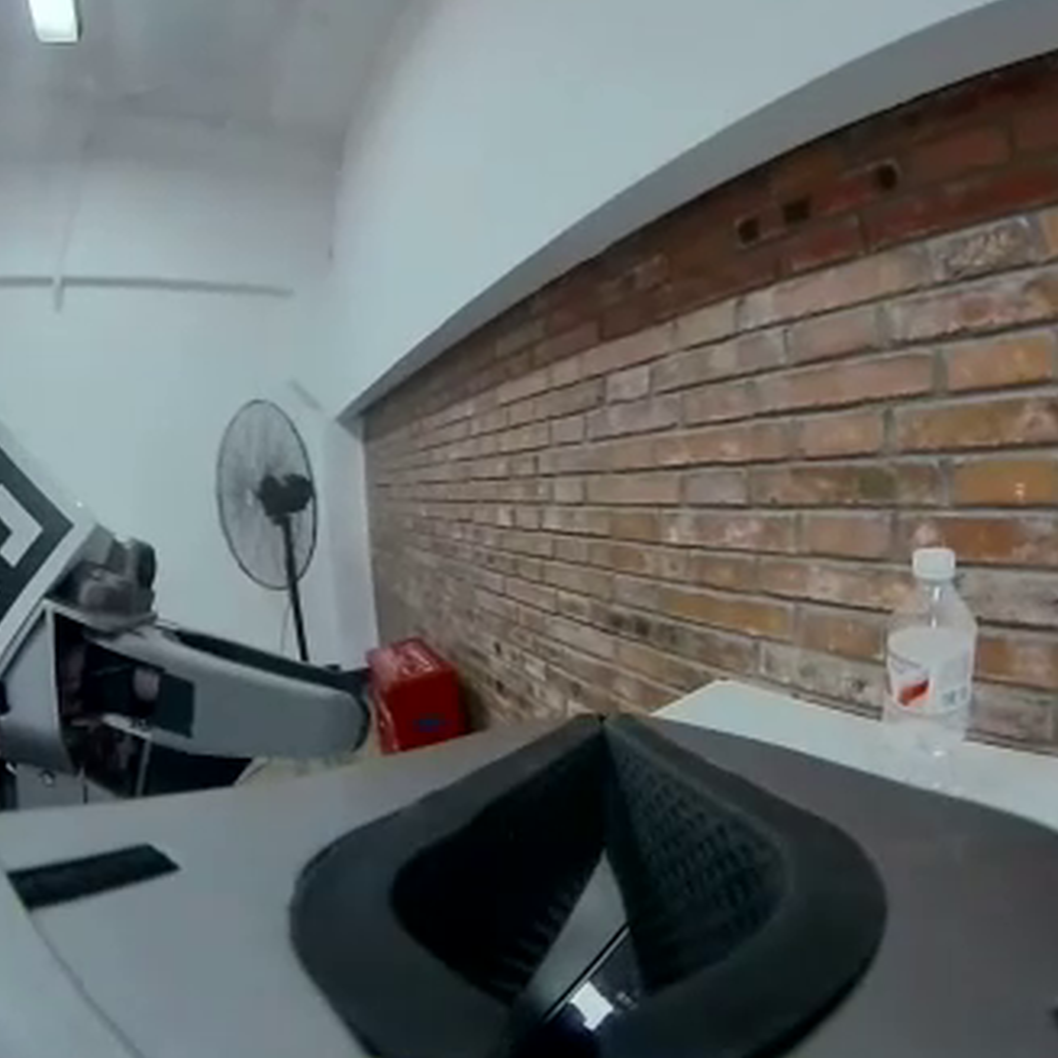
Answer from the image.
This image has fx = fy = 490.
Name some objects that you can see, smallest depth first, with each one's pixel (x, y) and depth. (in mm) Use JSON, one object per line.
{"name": "clear plastic bottle", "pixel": [930, 646], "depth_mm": 320}
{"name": "red box", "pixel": [414, 695], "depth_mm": 1241}
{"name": "black standing fan", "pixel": [269, 514], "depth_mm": 1872}

